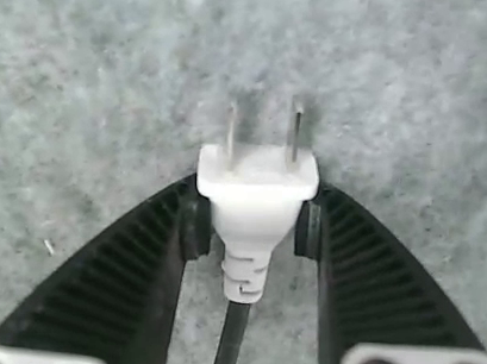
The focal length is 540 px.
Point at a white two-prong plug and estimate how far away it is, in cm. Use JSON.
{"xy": [256, 184], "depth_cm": 10.7}
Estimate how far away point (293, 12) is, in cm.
10.4
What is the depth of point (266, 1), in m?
0.103
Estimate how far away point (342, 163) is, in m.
0.120
